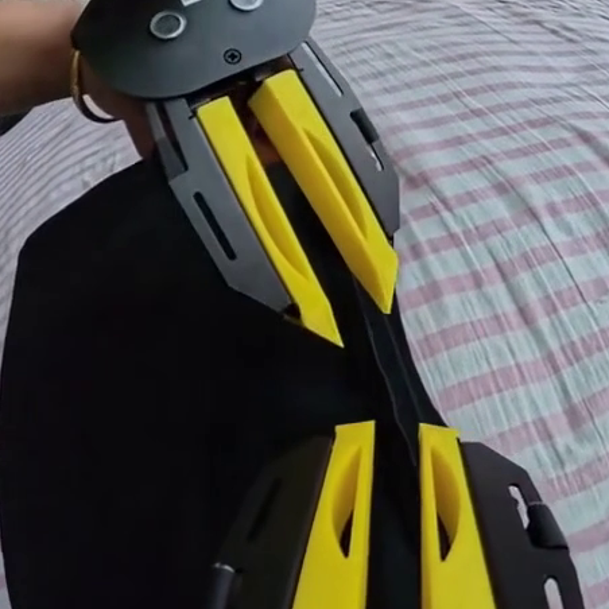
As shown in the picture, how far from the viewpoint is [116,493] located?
27.1 cm

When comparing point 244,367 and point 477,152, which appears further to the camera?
point 477,152

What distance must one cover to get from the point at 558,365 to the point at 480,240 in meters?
0.12

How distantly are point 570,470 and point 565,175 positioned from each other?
11.11 inches

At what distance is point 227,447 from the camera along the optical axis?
0.26m

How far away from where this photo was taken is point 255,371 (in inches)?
11.14

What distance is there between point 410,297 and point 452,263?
0.05 metres

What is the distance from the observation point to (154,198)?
43.6cm

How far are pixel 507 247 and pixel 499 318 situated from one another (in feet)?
0.23

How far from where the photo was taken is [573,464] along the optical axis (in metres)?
0.19

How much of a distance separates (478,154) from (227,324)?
289 mm

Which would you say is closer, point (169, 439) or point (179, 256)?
point (169, 439)

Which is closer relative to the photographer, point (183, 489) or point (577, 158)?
point (183, 489)

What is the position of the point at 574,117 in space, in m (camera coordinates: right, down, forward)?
(0.284, -0.244, 0.353)

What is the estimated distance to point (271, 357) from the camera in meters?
0.28

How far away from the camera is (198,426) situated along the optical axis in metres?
0.28

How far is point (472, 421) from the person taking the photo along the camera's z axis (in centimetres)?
22.7

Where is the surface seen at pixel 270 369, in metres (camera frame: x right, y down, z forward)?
(-0.026, 0.046, 0.278)

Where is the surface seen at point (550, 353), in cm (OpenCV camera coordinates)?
(17.7, 2.6, 23.5)

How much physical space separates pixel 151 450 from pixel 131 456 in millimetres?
21

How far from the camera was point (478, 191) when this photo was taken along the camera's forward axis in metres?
0.33
